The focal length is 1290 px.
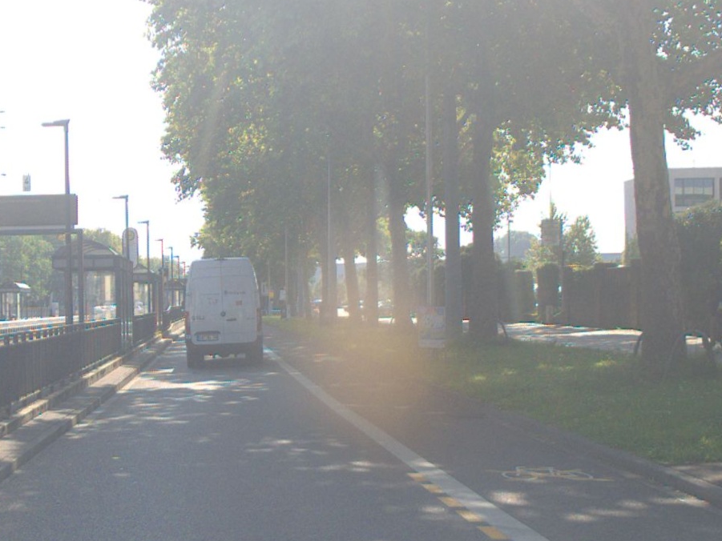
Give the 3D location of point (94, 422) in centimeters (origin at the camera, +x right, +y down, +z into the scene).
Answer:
(-364, 198, 1738)

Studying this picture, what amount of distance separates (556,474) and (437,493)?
1.71 m

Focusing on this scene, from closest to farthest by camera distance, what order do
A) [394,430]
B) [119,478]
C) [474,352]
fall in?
[119,478]
[394,430]
[474,352]

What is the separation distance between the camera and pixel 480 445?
14.3 metres

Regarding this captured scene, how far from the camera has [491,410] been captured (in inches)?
713

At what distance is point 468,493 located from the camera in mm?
10799

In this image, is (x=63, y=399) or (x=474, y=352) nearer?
(x=63, y=399)

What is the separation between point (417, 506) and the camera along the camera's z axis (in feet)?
32.7

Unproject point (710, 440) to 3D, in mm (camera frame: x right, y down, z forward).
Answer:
(3399, 1593, 13057)

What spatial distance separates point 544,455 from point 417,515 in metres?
3.93

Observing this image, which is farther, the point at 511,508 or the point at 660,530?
the point at 511,508

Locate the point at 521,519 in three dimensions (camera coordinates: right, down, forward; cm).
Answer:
(117, 175, 963)

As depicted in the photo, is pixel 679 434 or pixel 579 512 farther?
pixel 679 434

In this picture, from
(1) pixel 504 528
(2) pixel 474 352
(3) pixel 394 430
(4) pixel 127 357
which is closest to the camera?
(1) pixel 504 528

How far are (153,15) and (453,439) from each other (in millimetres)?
12442

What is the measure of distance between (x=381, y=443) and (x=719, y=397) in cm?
563

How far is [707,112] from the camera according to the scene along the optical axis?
1436 inches

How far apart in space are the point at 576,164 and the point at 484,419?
122 ft

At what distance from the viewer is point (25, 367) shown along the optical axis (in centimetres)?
1671

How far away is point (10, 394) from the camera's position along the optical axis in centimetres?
1520

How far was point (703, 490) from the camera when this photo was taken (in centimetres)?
1089

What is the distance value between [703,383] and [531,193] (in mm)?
44498

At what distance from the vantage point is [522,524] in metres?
9.30
